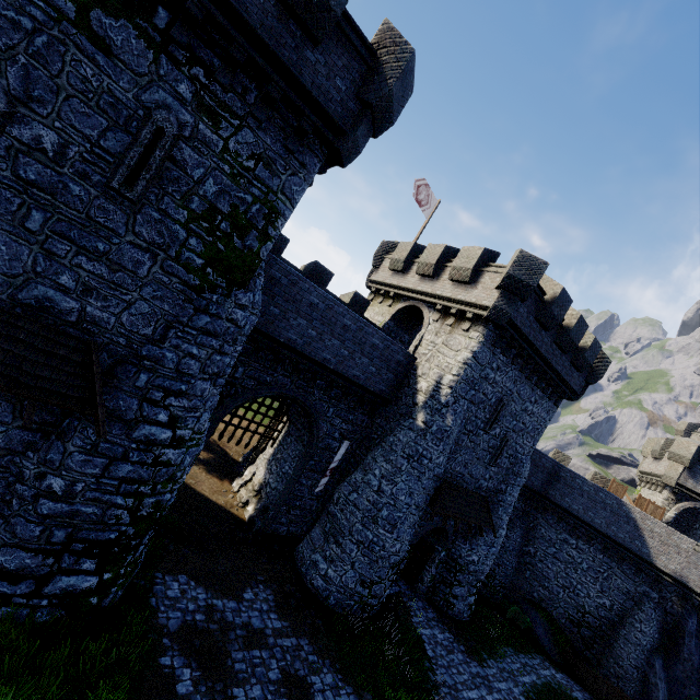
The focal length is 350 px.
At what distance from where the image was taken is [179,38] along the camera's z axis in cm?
733

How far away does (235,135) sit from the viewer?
27.9 feet

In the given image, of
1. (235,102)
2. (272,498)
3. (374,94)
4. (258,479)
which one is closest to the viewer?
(235,102)

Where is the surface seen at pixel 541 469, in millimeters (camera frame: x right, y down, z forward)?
(13540, 8448, 24688)

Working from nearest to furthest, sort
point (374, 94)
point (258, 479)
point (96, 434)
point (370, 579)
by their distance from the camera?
point (96, 434) < point (374, 94) < point (370, 579) < point (258, 479)

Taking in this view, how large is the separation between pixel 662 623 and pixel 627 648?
107 inches

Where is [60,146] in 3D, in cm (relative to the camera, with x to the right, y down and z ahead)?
(-581, -410, 704)

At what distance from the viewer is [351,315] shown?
1505cm

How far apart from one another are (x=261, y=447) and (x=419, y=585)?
11522 millimetres

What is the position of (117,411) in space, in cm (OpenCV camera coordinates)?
(-570, 151, 858)

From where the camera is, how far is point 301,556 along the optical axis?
52.8 feet

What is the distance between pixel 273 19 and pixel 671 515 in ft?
121

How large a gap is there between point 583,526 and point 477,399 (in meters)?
15.6

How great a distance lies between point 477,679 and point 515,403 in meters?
12.5

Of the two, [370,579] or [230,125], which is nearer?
[230,125]

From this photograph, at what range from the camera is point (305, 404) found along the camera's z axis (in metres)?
15.5

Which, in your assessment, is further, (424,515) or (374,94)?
(424,515)

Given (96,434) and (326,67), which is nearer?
(96,434)

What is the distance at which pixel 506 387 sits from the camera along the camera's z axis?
17.7 metres

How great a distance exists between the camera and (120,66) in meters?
7.14

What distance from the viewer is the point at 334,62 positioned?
28.6 feet

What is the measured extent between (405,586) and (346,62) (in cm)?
2289

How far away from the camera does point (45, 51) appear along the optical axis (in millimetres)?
6566
